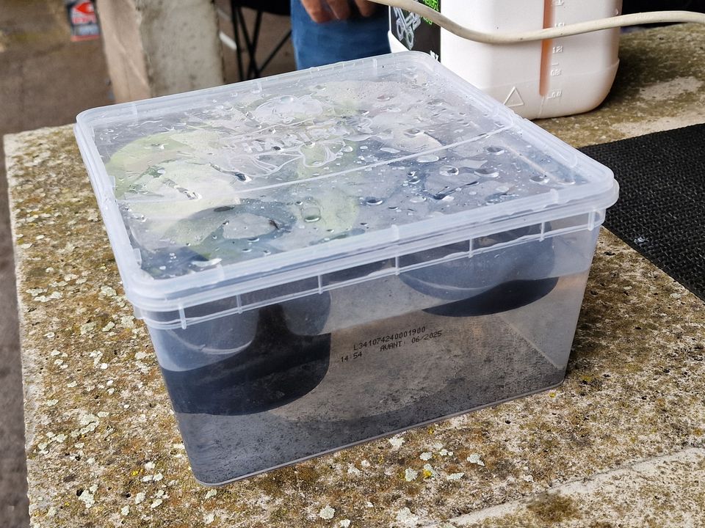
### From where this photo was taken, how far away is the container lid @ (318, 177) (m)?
The camera depth at the container lid @ (318, 177) is 0.47 meters.

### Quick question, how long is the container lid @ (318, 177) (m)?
The longest side of the container lid @ (318, 177) is approximately 0.22 meters.

